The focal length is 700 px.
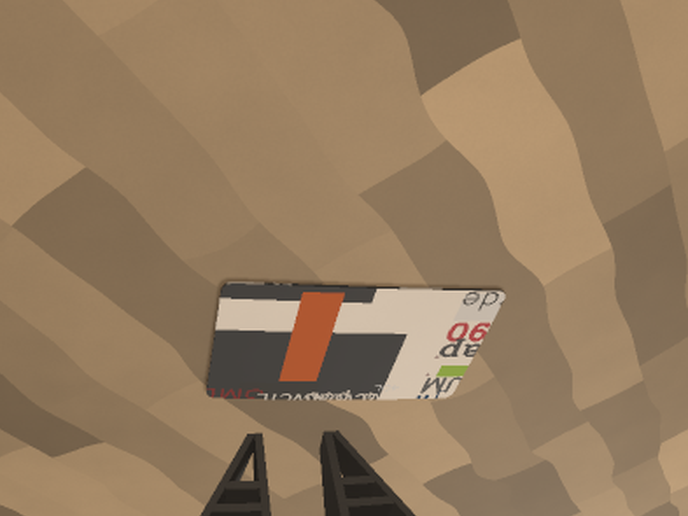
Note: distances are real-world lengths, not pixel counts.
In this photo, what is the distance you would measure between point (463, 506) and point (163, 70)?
25.4cm

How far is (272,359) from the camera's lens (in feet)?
0.699

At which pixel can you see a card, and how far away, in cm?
(345, 340), 21.2 cm

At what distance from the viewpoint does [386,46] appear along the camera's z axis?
5.79 inches

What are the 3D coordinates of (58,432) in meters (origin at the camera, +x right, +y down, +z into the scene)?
(-0.099, 0.063, 0.227)

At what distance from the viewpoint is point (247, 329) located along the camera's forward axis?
0.201m

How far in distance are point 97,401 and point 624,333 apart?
0.184 metres

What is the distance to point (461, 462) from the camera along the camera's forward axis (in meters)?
0.284

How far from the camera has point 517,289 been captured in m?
0.211

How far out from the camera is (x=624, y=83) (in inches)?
6.49

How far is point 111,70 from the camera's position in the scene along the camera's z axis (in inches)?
5.46

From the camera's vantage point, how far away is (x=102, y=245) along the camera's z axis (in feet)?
0.563

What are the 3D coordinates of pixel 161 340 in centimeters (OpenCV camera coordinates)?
(-5.3, 2.5, 20.0)
